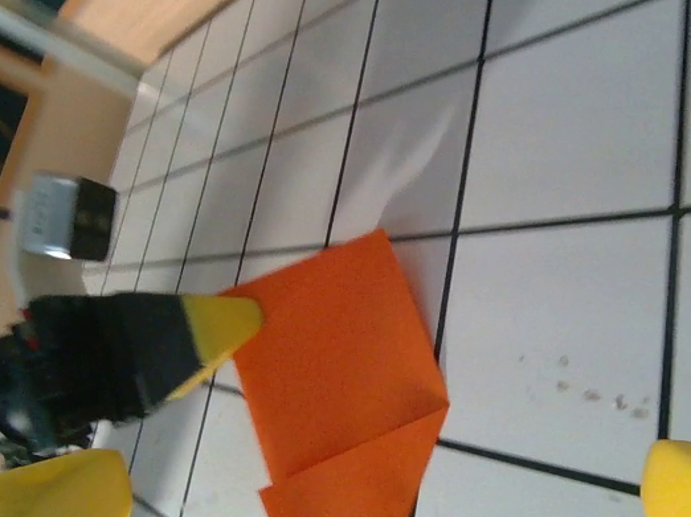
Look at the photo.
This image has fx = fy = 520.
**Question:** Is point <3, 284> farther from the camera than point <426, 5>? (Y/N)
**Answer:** Y

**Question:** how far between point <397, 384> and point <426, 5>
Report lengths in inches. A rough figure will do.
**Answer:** 9 inches

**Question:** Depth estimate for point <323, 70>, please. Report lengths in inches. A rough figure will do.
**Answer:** 16 inches

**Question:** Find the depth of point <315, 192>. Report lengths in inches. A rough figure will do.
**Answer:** 14 inches

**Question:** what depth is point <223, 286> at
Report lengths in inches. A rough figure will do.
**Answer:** 16 inches

